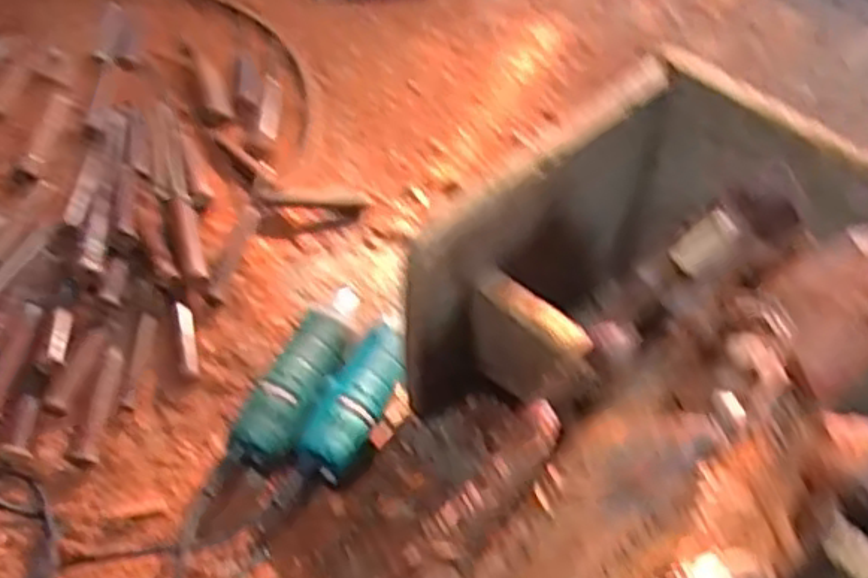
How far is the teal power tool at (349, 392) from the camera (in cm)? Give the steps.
Edges: (398, 326), (309, 478)
True size across the line of sight: about 15.0 cm
Size in pixels = sqrt((398 - 309)^2 + (478 - 326)^2) = 176 px
Focal length: about 860 px
Depth = focal length * true size / size in pixels = 860 * 15.0 / 176 = 73.3 cm
